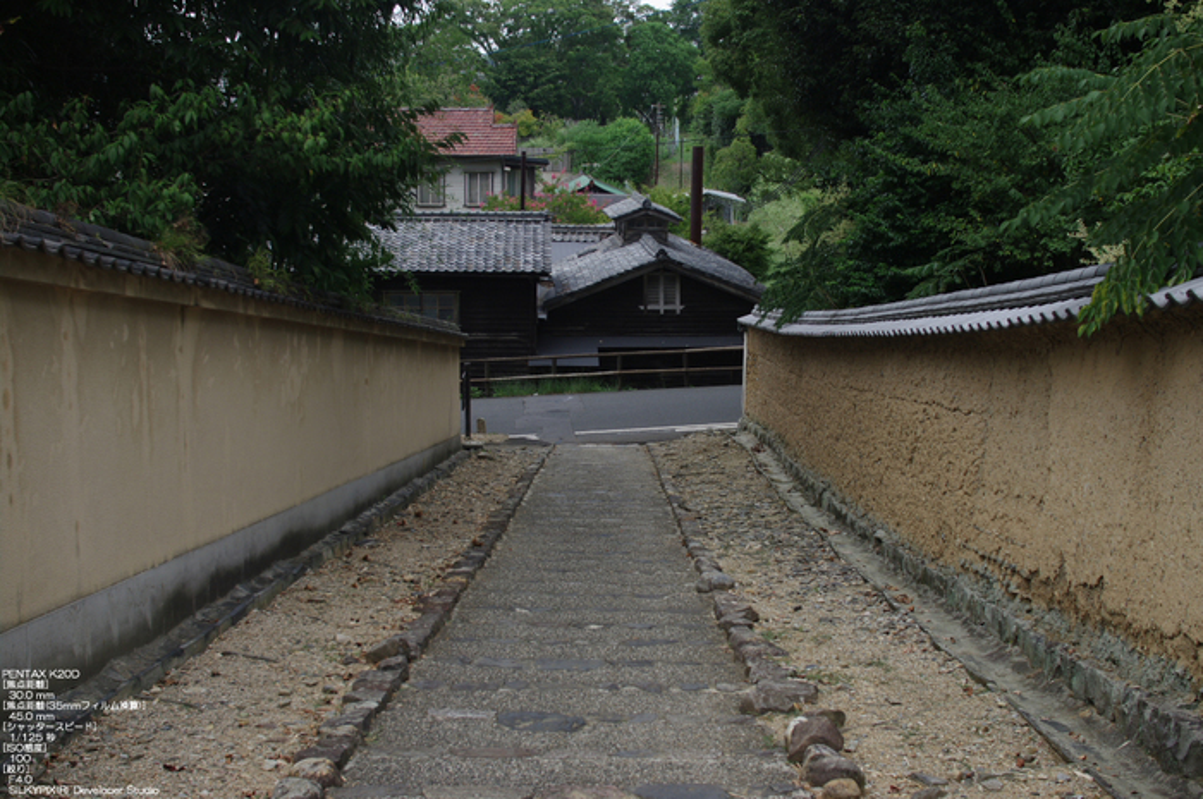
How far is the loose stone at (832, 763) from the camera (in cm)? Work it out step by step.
Opposite edges: (801, 769), (861, 769)
Real span: about 23.2 cm
Span in pixels = 861 - 801 = 60 px
Focal length: about 1000 px
Distance from the camera = focal length * real span / span in pixels = 1000 * 23.2 / 60 = 386.7 cm
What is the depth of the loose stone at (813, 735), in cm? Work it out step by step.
Opposite edges: (785, 739), (843, 739)
Real span: about 24.3 cm
Span in pixels = 843 - 785 = 58 px
Distance from the camera = focal length * real span / span in pixels = 1000 * 24.3 / 58 = 419.0 cm
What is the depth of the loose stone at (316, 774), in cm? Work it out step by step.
Opposite edges: (293, 765), (341, 783)
Real span: about 19.7 cm
Span in pixels = sqrt((341 - 293)^2 + (783 - 765)^2) = 51 px
Distance from the camera = focal length * real span / span in pixels = 1000 * 19.7 / 51 = 386.3 cm
